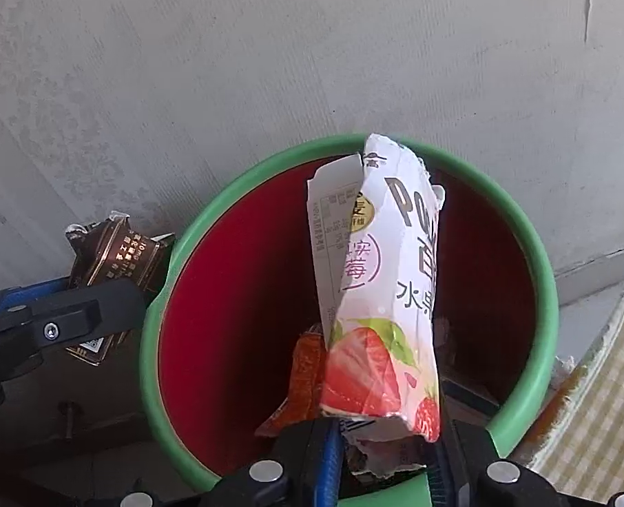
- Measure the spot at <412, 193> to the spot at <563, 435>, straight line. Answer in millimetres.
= 141
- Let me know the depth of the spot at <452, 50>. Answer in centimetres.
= 31.6
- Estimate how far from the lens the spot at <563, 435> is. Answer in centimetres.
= 15.9
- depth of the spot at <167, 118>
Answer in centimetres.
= 32.6
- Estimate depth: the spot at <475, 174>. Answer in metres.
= 0.240
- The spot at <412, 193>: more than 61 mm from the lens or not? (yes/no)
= yes
